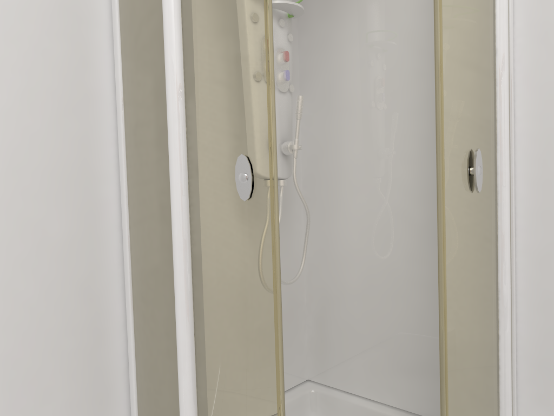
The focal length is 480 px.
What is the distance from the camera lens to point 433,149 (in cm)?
167

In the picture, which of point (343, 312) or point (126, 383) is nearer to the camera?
point (126, 383)

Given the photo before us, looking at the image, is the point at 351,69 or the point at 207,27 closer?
the point at 207,27

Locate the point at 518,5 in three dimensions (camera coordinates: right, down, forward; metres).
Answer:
(0.74, -0.62, 1.48)

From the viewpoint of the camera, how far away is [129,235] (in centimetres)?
142

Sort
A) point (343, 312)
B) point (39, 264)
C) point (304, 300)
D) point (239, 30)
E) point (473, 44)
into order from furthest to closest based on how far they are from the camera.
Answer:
point (304, 300) → point (343, 312) → point (39, 264) → point (473, 44) → point (239, 30)

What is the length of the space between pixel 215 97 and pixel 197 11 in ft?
0.70

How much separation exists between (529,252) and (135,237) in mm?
1199

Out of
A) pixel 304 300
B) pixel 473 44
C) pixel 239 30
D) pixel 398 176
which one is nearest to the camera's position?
pixel 239 30

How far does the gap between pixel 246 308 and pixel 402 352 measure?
2.94 ft

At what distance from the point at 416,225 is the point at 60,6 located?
1326 millimetres

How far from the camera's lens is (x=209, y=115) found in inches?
45.4

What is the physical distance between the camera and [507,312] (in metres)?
1.31

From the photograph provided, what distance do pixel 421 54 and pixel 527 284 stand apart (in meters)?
0.84

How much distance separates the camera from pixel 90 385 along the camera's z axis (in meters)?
1.40

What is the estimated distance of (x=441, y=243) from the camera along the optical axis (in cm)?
114

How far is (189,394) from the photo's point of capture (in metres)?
1.21

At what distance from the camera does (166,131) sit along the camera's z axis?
4.04 feet

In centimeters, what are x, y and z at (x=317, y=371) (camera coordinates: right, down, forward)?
(18, 70, 207)

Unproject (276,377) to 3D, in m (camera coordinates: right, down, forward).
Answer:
(0.00, 0.40, 1.13)

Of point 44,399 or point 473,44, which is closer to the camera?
point 473,44

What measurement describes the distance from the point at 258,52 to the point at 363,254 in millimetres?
1026

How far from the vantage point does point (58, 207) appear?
4.36ft
